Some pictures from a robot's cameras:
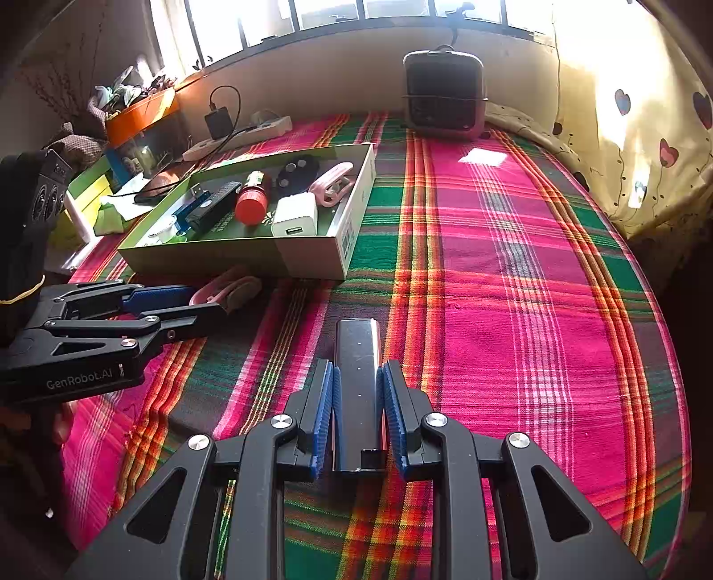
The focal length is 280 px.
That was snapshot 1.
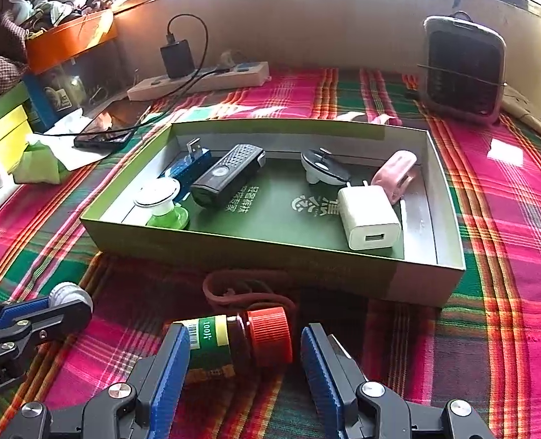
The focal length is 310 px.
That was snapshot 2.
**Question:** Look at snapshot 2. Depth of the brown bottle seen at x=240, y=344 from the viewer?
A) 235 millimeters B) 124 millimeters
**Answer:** B

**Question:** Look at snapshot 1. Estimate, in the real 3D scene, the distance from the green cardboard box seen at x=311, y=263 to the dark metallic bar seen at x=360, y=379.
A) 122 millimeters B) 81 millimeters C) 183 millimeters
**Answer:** B

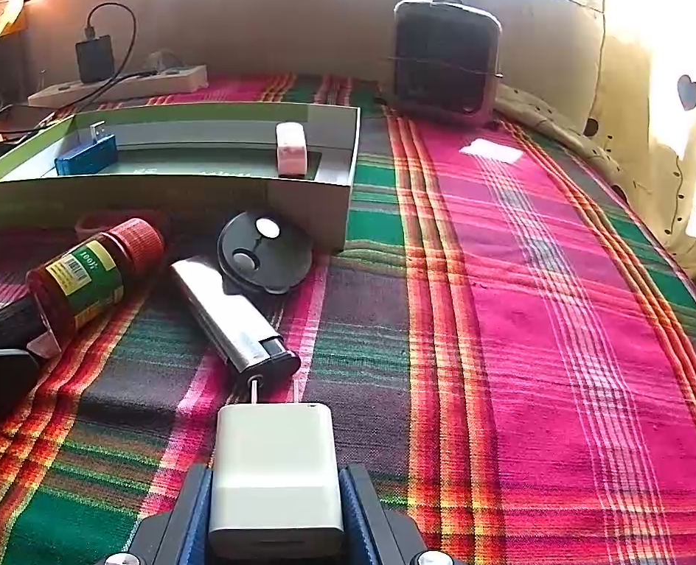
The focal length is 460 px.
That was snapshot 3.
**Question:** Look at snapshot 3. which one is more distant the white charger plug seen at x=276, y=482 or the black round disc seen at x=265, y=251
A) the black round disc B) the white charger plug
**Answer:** A

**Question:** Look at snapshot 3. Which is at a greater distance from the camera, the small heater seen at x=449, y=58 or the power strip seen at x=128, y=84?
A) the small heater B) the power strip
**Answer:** B

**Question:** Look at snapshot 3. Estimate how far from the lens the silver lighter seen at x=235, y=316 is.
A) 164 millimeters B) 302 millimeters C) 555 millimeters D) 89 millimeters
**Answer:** A

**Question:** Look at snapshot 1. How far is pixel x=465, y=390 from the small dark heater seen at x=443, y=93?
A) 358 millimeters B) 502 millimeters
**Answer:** A

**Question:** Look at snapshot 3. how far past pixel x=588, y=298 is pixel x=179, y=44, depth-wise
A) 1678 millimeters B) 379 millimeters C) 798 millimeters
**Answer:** B

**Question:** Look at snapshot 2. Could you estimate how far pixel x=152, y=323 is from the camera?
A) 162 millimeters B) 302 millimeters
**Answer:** A

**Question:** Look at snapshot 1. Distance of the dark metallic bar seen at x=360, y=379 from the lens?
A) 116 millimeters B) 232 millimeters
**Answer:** A

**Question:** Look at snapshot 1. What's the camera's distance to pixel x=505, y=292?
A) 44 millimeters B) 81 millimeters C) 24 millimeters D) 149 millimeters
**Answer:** D

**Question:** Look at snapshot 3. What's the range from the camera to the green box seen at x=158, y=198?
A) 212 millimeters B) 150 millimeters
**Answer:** A

